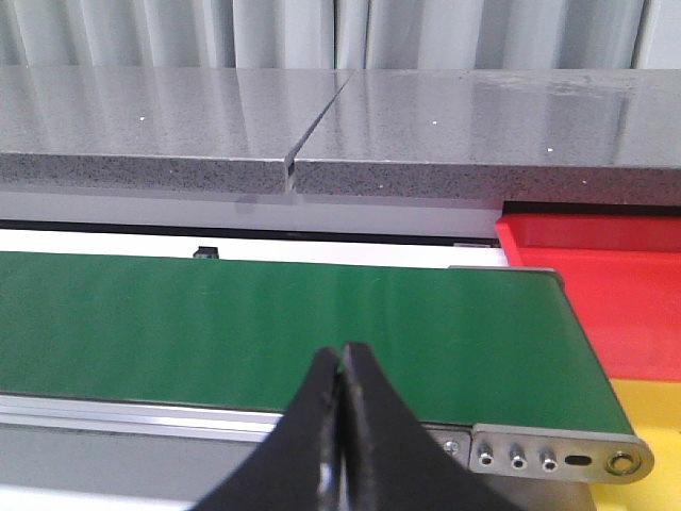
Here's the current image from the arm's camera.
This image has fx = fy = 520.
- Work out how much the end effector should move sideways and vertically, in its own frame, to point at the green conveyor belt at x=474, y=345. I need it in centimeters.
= right by 7.4; down by 9.0
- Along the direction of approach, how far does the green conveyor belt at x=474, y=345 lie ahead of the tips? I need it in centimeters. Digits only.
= 16.5
